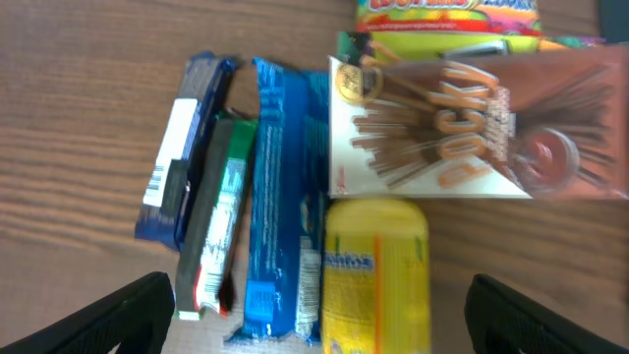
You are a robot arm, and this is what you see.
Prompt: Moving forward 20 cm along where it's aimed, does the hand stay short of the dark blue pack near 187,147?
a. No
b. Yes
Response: a

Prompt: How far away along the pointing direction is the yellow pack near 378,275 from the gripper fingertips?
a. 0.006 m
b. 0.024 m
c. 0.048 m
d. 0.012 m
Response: c

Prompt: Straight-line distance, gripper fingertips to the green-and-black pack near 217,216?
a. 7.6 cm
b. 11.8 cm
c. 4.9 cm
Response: b

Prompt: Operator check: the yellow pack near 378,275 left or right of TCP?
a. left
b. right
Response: b

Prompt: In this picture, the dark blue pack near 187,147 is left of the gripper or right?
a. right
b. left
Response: b

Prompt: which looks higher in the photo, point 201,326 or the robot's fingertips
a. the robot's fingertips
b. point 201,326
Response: a

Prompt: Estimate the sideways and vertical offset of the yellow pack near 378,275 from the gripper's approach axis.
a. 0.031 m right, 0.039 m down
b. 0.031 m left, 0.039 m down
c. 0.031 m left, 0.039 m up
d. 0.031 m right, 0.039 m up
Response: a

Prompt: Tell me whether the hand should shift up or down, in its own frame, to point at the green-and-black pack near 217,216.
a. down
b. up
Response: a

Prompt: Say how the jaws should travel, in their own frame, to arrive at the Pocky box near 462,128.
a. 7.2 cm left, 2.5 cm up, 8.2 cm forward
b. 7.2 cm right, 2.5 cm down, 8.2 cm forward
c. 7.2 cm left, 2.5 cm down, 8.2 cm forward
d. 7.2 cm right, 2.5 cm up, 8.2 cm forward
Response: d

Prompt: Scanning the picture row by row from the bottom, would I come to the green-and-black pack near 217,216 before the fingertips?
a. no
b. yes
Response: a

